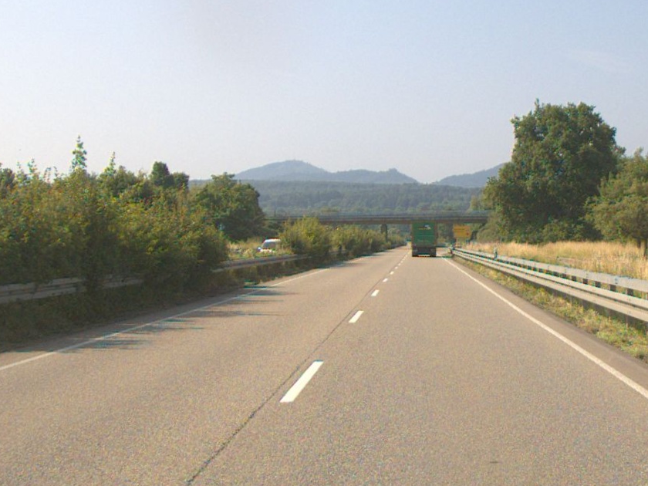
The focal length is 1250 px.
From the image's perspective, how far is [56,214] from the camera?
2463 centimetres

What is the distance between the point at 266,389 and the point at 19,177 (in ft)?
43.6

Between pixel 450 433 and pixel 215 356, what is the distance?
7075mm

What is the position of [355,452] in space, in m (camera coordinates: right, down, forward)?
(0.23, 1.46, 9.12)

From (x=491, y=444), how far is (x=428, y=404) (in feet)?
7.93

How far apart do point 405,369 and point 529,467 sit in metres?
6.44

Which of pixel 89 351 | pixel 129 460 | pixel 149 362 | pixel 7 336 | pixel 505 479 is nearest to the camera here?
pixel 505 479

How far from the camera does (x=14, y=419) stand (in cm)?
1087

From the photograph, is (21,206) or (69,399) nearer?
(69,399)

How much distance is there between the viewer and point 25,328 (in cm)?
2131

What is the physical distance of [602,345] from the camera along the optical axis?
1867cm

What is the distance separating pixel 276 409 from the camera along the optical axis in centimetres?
1146

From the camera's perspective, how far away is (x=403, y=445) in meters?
9.38

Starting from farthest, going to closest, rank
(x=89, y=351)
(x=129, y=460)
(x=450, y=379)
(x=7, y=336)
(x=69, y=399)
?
(x=7, y=336) > (x=89, y=351) > (x=450, y=379) > (x=69, y=399) > (x=129, y=460)

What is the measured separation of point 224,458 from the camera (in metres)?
8.94

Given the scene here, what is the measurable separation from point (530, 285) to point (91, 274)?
17230mm

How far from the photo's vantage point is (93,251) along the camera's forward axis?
84.4 ft

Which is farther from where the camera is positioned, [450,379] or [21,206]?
[21,206]

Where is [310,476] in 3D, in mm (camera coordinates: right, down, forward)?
(-85, 1455, 8211)

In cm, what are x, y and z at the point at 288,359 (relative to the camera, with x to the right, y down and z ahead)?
(-44, 143, 1609)

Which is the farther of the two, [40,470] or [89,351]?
[89,351]

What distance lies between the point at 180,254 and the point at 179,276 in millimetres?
2312

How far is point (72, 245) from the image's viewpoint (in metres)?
24.2
